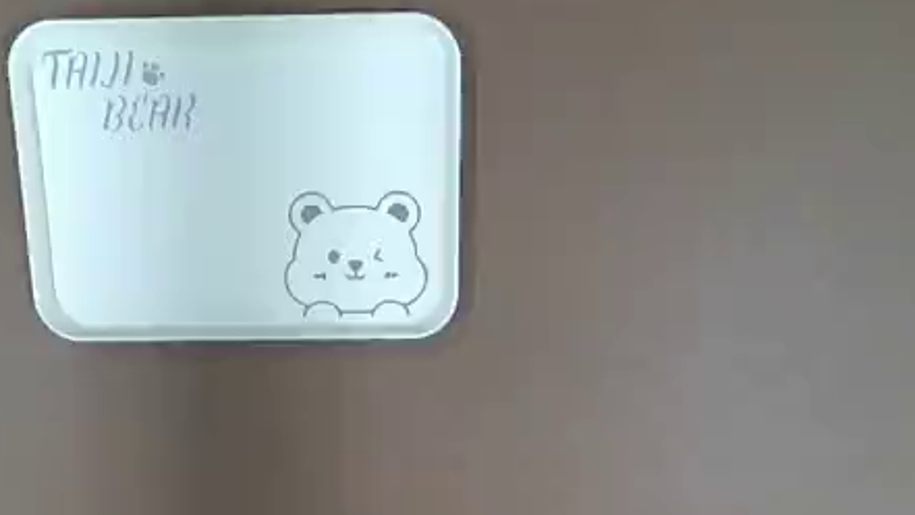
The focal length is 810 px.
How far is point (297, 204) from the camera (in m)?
0.57
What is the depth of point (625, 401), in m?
0.60
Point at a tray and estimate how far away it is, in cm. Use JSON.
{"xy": [239, 177], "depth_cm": 56.5}
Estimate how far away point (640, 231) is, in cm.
56.7
